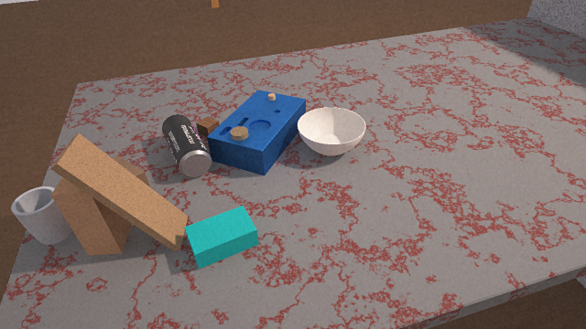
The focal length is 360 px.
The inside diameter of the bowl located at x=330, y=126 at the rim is 11.4 cm.
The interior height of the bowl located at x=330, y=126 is 4.2 cm.
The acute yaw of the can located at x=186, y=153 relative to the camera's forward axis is 26°.
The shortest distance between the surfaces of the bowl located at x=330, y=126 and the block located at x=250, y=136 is 1.4 cm.
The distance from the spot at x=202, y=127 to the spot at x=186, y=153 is 12.4 cm.
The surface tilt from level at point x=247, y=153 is 90°.
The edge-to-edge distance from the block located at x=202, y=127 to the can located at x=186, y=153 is 0.9 cm.
